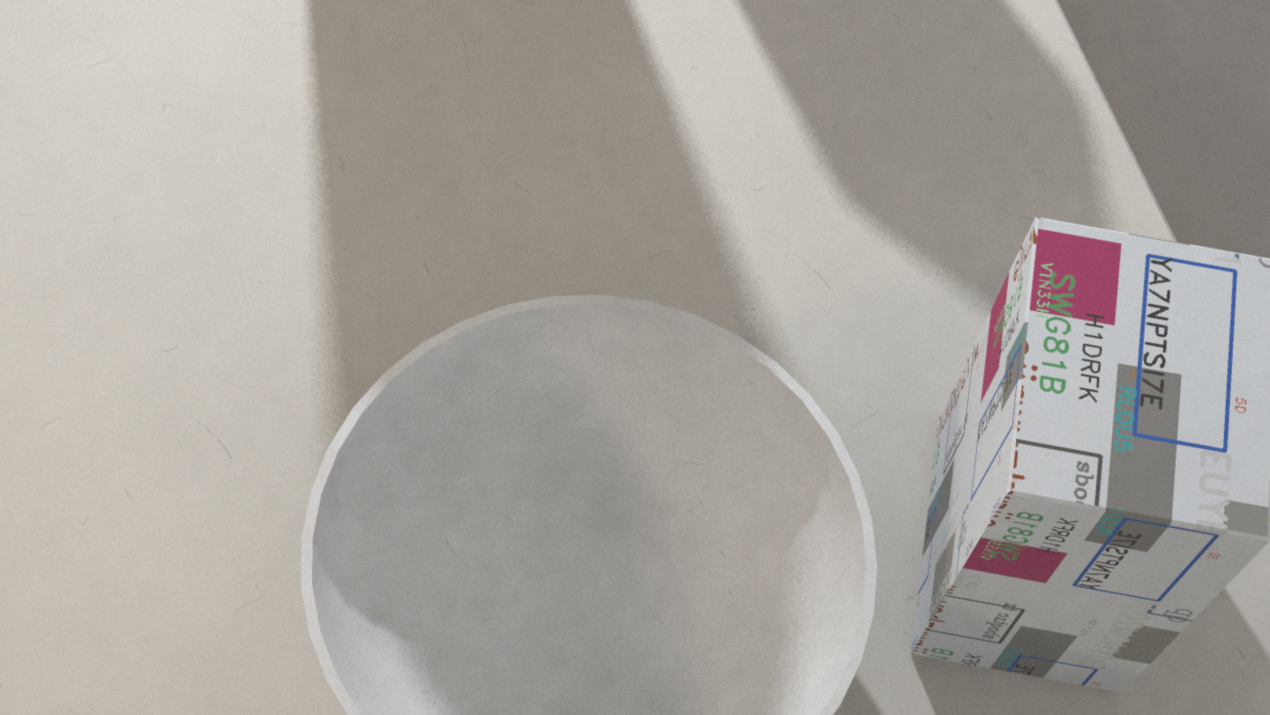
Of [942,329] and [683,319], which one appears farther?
[942,329]

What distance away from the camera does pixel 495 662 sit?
2.032ft

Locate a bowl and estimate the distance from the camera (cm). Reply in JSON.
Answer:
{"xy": [588, 525], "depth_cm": 63.9}

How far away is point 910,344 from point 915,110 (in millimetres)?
88

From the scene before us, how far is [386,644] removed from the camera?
0.602m

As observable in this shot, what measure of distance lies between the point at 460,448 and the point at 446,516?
0.021 metres

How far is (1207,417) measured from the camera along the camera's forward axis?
0.521 metres

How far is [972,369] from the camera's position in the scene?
1.993 feet

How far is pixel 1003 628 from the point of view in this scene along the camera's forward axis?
597 millimetres

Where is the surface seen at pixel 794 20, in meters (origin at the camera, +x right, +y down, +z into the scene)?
(0.055, -0.117, 0.726)

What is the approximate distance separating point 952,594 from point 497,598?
0.453 ft

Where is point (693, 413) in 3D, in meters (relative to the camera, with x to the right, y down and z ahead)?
(0.018, 0.017, 0.630)

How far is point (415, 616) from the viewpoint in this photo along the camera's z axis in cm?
61.6

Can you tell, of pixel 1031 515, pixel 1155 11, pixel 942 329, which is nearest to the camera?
pixel 1031 515

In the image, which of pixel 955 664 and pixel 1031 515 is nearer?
pixel 1031 515

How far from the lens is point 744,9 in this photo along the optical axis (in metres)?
0.726

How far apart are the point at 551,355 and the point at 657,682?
10.2cm

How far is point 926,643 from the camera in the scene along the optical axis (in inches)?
24.42
